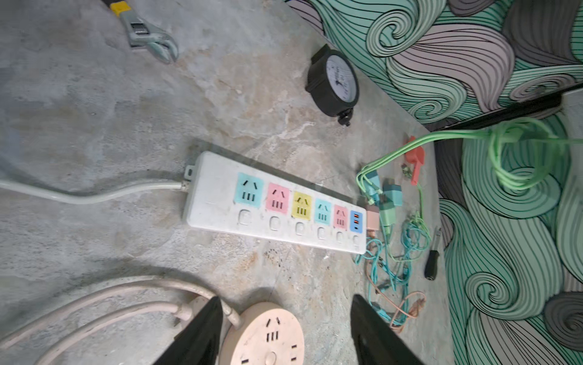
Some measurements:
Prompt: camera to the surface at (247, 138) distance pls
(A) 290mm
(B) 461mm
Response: A

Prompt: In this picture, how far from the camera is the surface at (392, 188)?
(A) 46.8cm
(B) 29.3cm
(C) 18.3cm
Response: A

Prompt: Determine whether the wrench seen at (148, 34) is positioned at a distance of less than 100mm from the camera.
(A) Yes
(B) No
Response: B

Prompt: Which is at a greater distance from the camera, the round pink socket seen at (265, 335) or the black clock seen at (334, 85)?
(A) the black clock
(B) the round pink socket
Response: A

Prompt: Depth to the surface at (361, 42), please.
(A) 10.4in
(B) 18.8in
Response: B

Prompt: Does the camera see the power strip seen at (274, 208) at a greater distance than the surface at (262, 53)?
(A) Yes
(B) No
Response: B

